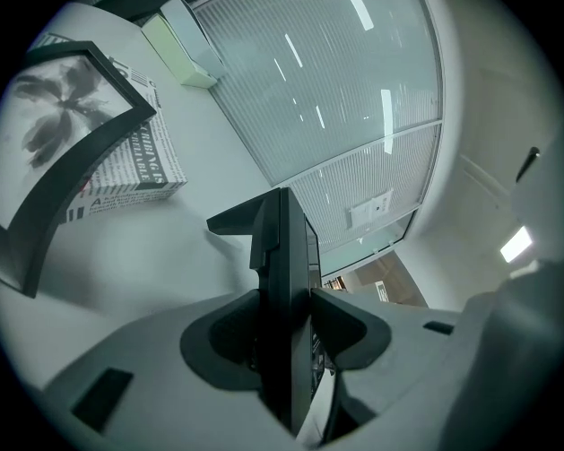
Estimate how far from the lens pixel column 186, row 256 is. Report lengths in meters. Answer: approx. 0.119m
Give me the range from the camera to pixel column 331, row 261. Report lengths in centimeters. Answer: approx. 192.2cm
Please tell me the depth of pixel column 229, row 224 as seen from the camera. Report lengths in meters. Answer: approx. 0.146m
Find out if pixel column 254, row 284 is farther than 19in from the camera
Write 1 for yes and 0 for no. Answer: 0
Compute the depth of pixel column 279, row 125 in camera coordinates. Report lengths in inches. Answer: approx. 23.6in
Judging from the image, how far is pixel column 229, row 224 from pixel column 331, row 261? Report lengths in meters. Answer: approx. 2.018m
